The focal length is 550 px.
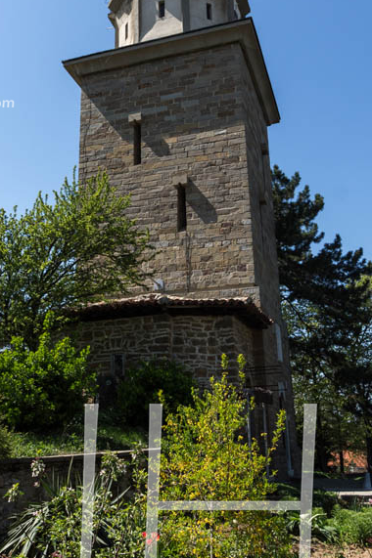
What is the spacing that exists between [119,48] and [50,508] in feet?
44.3

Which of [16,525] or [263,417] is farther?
[263,417]

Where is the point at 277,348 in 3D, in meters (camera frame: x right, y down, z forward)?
(2.50, 1.88, 15.33)

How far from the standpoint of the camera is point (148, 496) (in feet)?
19.6

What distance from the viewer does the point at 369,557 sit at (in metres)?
6.99

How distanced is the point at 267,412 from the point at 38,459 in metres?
7.87

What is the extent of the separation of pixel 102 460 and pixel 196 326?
5.36m

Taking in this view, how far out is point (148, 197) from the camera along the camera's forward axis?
48.6ft

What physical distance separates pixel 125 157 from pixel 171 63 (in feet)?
10.3

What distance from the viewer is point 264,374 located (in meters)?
13.6

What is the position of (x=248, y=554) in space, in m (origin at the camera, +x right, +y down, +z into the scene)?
(0.63, 2.81, 5.87)

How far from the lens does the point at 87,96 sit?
53.5 ft

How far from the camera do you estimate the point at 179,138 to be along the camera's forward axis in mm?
15004

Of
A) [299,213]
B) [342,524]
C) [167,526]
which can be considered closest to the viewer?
[167,526]

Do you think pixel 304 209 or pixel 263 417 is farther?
pixel 304 209

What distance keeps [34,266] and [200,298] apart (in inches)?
150

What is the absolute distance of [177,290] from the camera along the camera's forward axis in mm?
13855

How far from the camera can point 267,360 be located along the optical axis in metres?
13.9

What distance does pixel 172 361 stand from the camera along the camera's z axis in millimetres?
11464

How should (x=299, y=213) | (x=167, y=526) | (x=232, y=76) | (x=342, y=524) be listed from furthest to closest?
(x=299, y=213) > (x=232, y=76) > (x=342, y=524) > (x=167, y=526)

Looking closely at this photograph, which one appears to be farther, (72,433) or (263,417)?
(263,417)

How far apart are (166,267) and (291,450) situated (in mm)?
5788

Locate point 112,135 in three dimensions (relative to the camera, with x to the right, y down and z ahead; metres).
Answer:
(-2.16, -4.20, 15.75)
